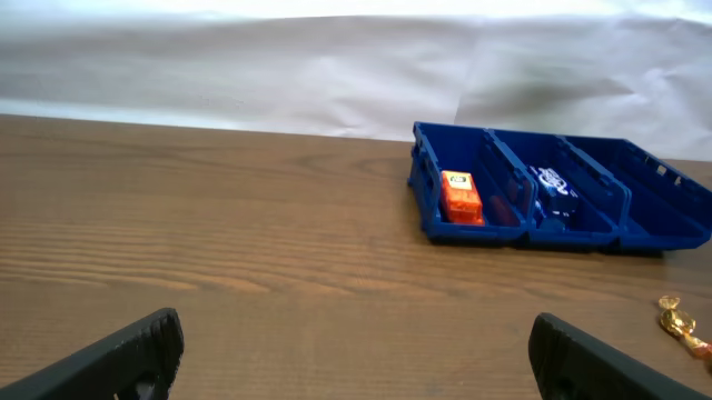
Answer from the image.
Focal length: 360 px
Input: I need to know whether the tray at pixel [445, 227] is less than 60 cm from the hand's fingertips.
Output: yes
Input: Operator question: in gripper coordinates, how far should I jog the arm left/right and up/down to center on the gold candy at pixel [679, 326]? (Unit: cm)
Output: 27.7 cm right, then 16.2 cm down
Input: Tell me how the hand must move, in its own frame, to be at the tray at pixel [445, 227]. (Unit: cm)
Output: 8.4 cm right, then 11.7 cm down, then 25.8 cm forward
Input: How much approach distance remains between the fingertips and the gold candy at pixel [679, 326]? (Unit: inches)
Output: about 7.0 in
